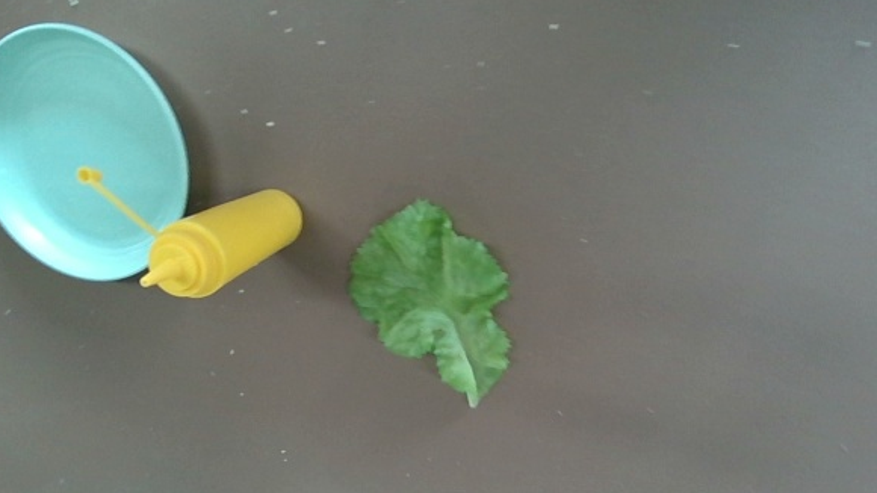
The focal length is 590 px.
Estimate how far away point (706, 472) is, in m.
0.47
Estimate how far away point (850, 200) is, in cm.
38.6
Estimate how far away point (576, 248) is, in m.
0.43
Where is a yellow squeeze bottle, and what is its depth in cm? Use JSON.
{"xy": [223, 241], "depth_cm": 35.1}
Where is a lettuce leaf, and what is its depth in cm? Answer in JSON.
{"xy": [434, 297], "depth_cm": 46.3}
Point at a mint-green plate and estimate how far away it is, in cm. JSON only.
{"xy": [68, 130], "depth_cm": 48.4}
